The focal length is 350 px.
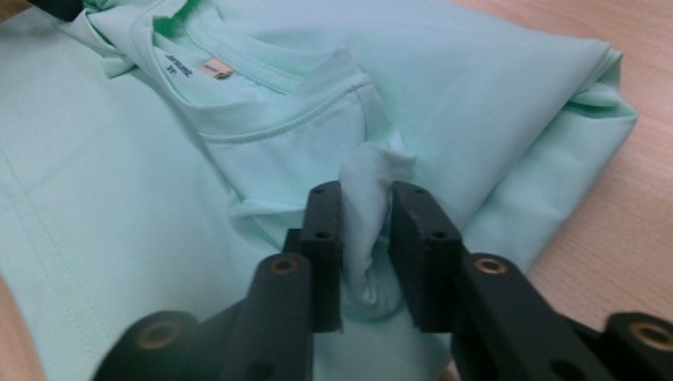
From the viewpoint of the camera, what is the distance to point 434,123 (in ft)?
0.346

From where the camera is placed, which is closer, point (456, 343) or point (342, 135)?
point (456, 343)

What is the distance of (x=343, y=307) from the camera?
88 millimetres

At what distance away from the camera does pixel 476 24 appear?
136mm

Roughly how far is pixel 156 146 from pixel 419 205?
0.121 metres

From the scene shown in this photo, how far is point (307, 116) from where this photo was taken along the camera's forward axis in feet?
0.384

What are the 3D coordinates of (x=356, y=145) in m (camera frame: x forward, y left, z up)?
(0.108, -0.006, 0.014)

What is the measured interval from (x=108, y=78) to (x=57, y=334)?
0.130m

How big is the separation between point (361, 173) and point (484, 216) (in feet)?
0.120

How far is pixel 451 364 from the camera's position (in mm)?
82

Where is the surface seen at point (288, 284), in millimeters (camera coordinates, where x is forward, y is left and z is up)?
(62, 9, -17)

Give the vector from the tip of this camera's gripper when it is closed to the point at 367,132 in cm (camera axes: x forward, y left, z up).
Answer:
(-0.2, -0.1, 2.5)

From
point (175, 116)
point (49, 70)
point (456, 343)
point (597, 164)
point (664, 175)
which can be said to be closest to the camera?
point (456, 343)

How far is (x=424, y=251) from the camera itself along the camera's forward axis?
0.070 meters

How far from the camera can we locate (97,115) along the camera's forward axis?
0.166 meters

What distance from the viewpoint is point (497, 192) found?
0.322 ft

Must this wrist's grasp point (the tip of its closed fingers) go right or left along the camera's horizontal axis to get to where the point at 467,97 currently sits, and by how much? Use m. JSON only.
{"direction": "right", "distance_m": 0.030}

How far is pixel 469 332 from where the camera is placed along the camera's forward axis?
6.5 centimetres

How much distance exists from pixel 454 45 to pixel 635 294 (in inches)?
3.72

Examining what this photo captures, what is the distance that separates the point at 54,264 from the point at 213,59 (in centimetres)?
11.0

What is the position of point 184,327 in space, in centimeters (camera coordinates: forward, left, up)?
(5.7, 2.5, -2.3)

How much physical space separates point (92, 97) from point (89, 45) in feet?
0.150

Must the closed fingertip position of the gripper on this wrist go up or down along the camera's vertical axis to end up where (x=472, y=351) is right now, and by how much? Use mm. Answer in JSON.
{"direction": "down", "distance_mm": 23}

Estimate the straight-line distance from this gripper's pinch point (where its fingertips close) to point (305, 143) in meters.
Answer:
0.029

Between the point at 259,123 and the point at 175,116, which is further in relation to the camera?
the point at 175,116

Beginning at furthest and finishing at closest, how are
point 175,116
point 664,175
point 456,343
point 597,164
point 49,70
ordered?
point 49,70 → point 175,116 → point 664,175 → point 597,164 → point 456,343
